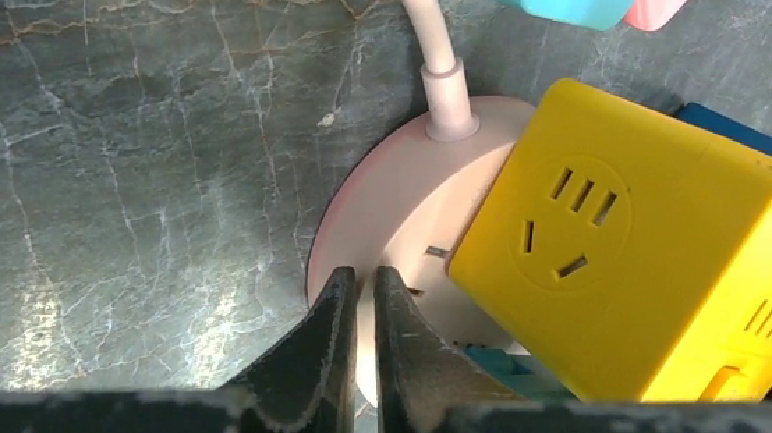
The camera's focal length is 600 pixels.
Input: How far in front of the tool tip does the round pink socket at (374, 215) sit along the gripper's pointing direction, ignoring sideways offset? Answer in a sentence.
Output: The remaining forward travel before the fingers are even with the round pink socket at (374, 215) is 13 mm.
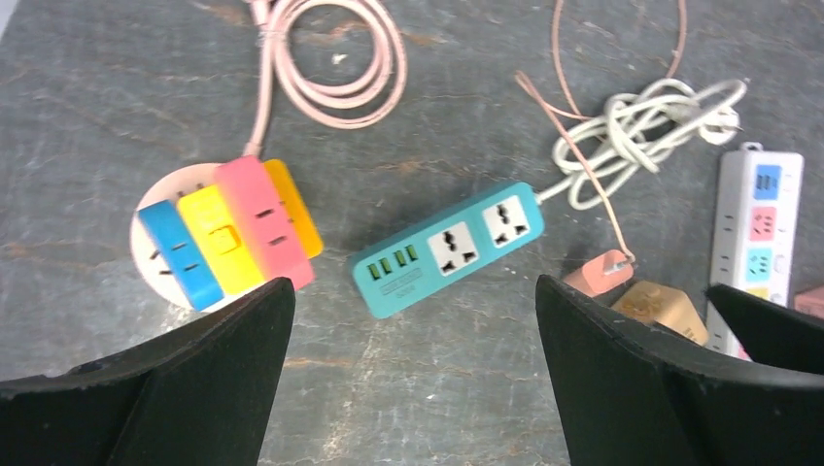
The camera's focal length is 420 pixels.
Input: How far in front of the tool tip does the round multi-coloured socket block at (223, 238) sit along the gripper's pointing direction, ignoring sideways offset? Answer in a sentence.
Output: The remaining forward travel before the fingers are even with the round multi-coloured socket block at (223, 238) is 60 mm.
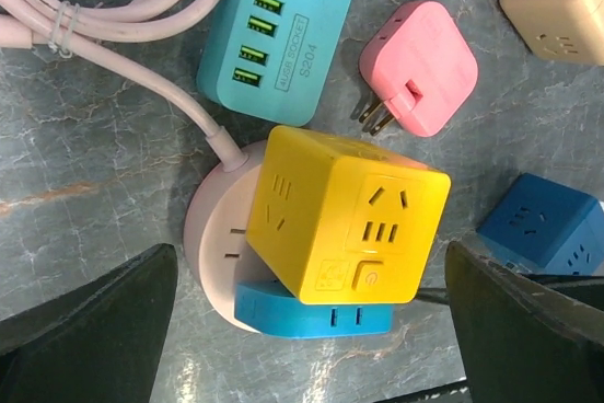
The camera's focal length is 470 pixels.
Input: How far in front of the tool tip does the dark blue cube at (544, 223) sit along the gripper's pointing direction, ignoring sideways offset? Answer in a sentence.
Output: The remaining forward travel before the fingers are even with the dark blue cube at (544, 223) is 102 mm.
